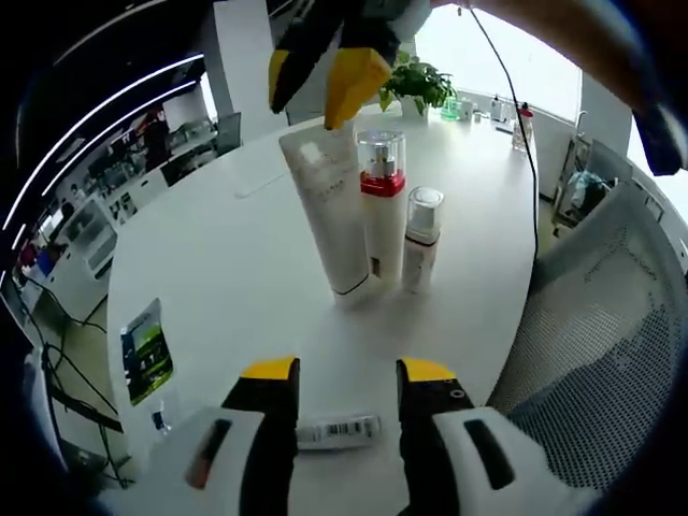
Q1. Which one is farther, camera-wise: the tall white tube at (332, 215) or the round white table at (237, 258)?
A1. round white table

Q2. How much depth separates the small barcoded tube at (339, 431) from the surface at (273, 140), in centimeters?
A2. 75.3

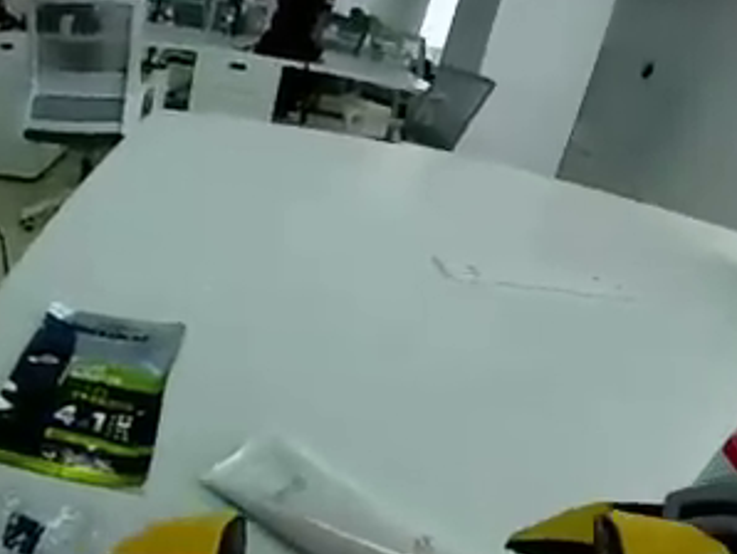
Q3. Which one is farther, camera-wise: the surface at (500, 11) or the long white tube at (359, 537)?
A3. surface at (500, 11)

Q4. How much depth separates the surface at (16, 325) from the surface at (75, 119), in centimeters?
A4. 127.2

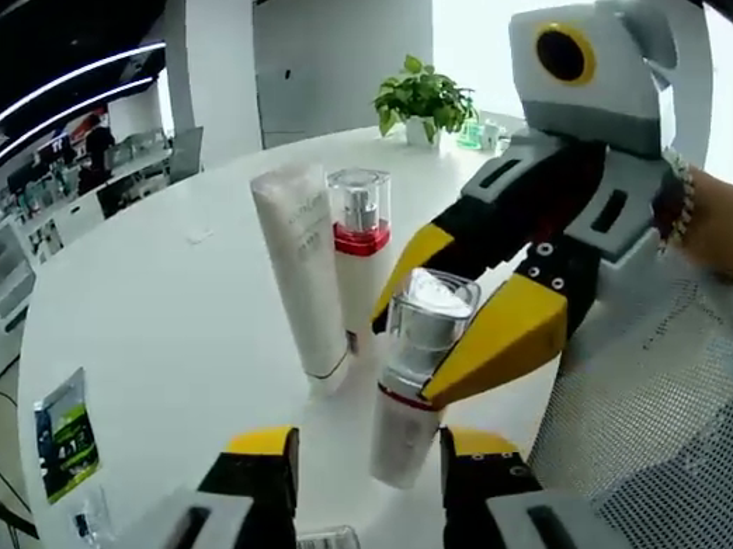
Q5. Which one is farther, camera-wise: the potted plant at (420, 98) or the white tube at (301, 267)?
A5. potted plant

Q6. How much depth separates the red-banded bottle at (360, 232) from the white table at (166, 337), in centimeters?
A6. 9.5

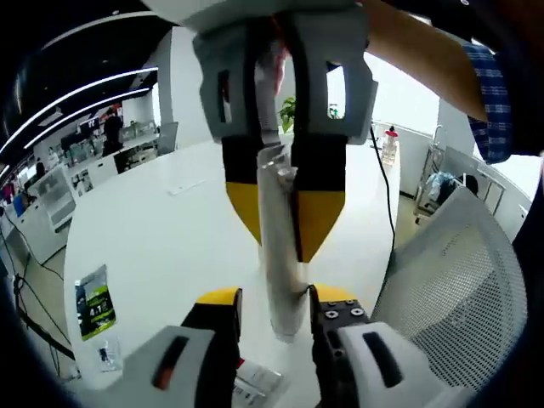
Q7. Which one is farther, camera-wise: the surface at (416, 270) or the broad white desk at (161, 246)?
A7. broad white desk at (161, 246)

